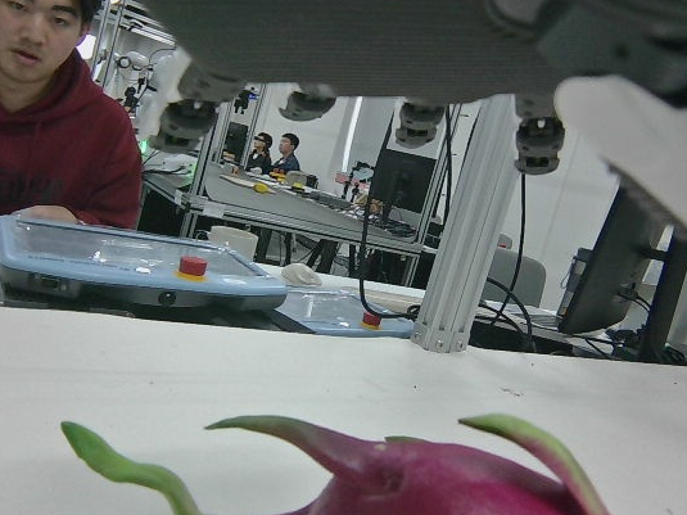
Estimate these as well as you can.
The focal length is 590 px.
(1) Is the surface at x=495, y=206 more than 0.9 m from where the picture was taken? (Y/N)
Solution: N.
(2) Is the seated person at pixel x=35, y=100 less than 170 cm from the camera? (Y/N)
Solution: Y.
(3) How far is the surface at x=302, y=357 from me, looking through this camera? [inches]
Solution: ~21 in.
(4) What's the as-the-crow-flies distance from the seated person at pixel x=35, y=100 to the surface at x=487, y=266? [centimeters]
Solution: ~98 cm.
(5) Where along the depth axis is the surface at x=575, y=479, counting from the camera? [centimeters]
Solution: ~16 cm.
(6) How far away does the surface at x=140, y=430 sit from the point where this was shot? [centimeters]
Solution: ~34 cm.
